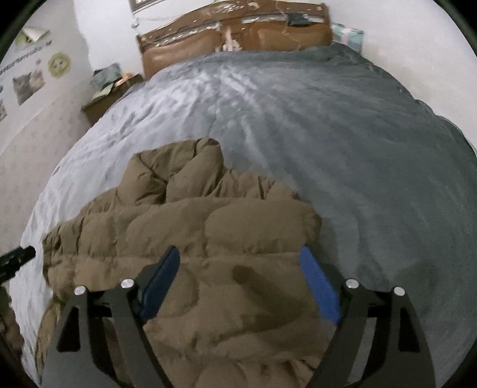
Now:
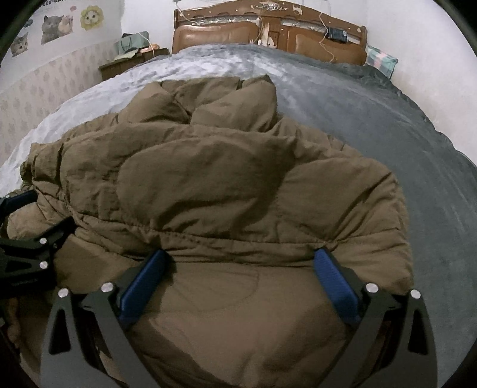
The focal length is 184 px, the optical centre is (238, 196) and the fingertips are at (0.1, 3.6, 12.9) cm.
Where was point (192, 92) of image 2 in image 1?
[163, 160]
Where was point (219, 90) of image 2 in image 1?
[182, 156]
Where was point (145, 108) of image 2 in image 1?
[135, 189]
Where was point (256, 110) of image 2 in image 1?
[205, 176]
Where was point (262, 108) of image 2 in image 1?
[208, 172]
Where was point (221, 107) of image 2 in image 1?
[183, 179]
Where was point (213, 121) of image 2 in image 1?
[179, 192]
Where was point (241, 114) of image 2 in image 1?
[196, 182]
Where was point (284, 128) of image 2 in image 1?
[225, 184]
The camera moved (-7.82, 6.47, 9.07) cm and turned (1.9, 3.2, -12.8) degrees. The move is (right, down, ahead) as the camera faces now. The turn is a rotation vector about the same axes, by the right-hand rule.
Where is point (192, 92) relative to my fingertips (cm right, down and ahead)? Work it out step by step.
Match in image 1: (163, 160)
Lens distortion: too large to triangulate
Depth by eye: about 23.4 cm
Right of the camera: about -6.9 cm
Down from the camera: about -15.4 cm
From the fingertips = (right, down, depth) - fingertips = (-6.9, -15.4, 23.4) - (0.1, 3.6, 12.9) = (-7.0, -19.0, 10.5) cm
Is that point where the fingertips would close? no
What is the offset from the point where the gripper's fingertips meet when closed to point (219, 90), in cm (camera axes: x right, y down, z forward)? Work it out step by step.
Match in image 1: (182, 156)
Lens distortion: too large to triangulate
Depth by eye: about 23.3 cm
Right of the camera: about -2.7 cm
Down from the camera: about -15.2 cm
From the fingertips = (right, down, depth) - fingertips = (-2.7, -15.2, 23.3) - (0.1, 3.6, 12.9) = (-2.8, -18.8, 10.4) cm
Is that point where the fingertips would close? no
